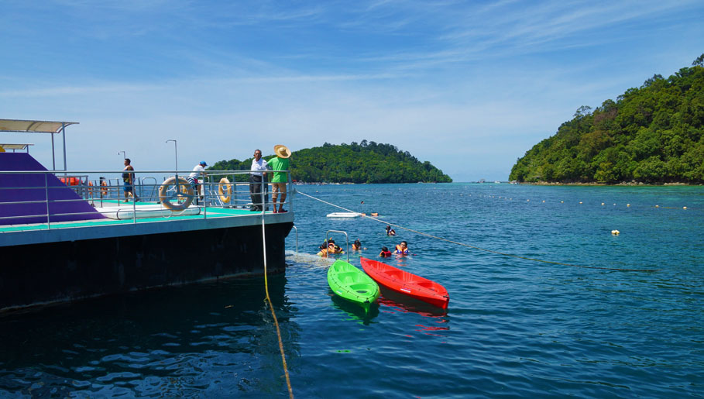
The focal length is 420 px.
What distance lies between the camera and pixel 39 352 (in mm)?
9383

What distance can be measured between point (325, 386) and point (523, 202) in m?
72.4

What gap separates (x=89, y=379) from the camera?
834 centimetres

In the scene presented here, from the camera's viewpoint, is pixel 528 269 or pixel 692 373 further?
pixel 528 269

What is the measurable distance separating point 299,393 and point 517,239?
25.6m

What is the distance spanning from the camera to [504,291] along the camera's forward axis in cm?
1568

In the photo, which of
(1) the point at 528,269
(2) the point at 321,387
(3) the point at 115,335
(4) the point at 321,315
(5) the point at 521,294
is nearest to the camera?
(2) the point at 321,387

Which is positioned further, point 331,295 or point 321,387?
point 331,295

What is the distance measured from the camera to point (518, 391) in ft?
26.8

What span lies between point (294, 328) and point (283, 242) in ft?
15.4

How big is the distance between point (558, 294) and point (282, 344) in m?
10.6

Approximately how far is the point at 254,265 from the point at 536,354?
948 centimetres

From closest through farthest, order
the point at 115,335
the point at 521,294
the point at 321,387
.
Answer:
1. the point at 321,387
2. the point at 115,335
3. the point at 521,294

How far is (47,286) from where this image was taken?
36.1 ft

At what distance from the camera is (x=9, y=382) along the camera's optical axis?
8.07m

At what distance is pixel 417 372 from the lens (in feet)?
29.3

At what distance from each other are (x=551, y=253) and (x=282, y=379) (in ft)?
65.6

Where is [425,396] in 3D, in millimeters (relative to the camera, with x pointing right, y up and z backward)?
(1401, -3746, -7934)

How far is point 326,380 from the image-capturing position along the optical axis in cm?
853

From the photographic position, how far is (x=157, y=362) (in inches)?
360

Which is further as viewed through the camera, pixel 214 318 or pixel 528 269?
pixel 528 269

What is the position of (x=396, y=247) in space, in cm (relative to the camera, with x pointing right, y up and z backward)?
(254, -272, -2359)

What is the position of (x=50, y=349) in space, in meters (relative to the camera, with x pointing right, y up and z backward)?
(-6.85, -3.41, -9.47)
